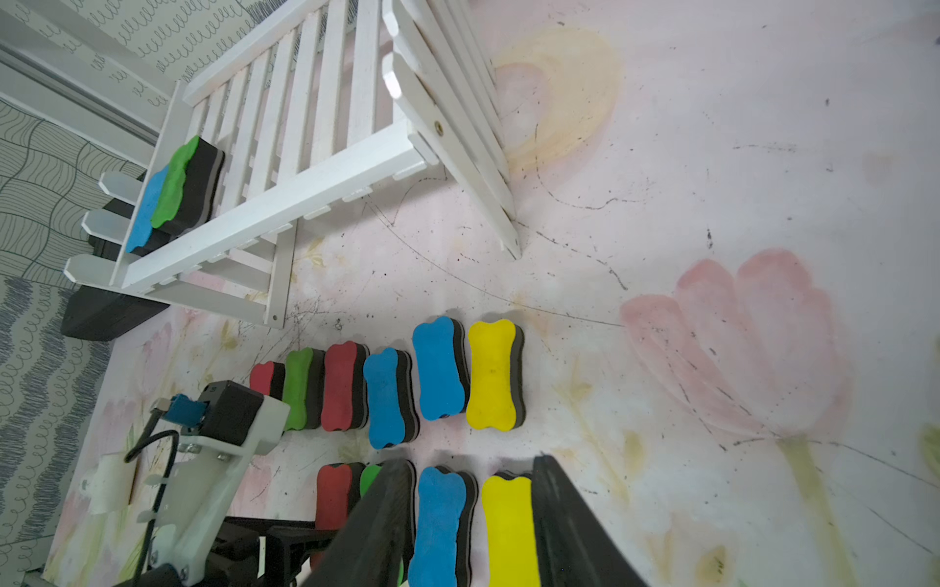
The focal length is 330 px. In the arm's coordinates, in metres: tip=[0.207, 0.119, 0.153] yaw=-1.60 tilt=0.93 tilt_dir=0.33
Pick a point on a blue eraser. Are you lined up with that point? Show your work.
Blue eraser: pixel (438, 337)
Going straight down, the gripper lands at: (563, 450)
Gap right in the image: about -0.085 m
Gap up in the image: about 0.076 m
Image right, in the arm's axes = (cos(yaw), sin(yaw)) = (cos(-1.60), sin(-1.60)) = (-0.029, -1.000)
Image up, in the arm's axes = (-sin(yaw), cos(yaw)) = (1.000, -0.029)
Move = gap right * image right + gap up * image up = -0.085 * (-0.029, -1.000) + 0.076 * (1.000, -0.029) = (0.078, 0.083) m
Goal = tip + move = (0.207, 0.119) + (0.078, 0.083) = (0.285, 0.202) m
Length of the move = sqrt(0.078^2 + 0.083^2) = 0.114 m
Lined up (within 0.02 m)? 0.114 >= 0.02, so no
